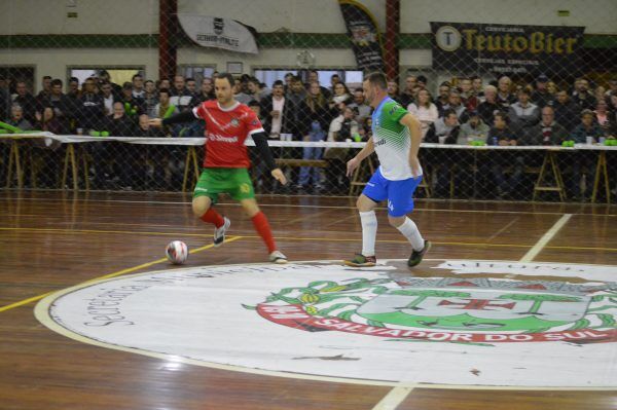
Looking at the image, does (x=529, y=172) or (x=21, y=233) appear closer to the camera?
(x=21, y=233)

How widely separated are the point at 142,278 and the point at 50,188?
9954 millimetres

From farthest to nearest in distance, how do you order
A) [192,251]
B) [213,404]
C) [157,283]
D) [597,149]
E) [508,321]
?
[597,149], [192,251], [157,283], [508,321], [213,404]

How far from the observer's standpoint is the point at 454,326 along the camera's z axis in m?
4.92

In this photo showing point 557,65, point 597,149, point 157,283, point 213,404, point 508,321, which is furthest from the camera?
point 557,65

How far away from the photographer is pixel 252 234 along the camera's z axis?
950 cm

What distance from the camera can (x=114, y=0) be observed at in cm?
1962

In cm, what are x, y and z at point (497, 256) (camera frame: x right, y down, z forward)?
(150, 41, 796)

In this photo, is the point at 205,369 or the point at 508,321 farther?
the point at 508,321

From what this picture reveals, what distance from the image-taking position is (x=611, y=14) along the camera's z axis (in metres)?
17.8

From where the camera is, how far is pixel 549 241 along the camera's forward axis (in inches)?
358

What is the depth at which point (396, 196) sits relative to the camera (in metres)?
7.22

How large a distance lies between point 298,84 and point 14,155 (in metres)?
4.92

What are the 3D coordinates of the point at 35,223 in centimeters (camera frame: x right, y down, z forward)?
(-280, 19, 1027)

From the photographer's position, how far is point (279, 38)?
19141 millimetres

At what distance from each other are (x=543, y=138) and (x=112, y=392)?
11009 millimetres

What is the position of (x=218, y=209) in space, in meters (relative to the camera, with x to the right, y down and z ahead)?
(-1.12, 0.05, 12.41)

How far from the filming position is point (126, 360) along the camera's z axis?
4.22m

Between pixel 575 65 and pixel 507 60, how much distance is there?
123 cm

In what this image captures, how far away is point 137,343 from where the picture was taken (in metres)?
4.53

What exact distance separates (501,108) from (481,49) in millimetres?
4251

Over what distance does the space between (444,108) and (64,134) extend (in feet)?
19.7

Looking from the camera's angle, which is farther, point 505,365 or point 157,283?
point 157,283
